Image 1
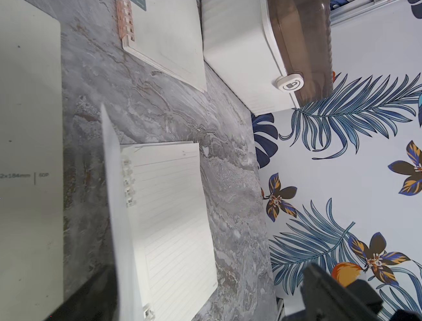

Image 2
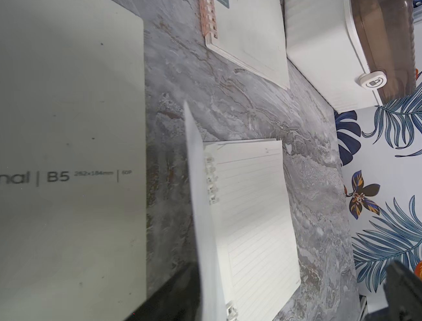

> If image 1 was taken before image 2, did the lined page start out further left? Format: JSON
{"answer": "yes"}
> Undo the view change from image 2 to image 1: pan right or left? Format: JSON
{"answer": "left"}
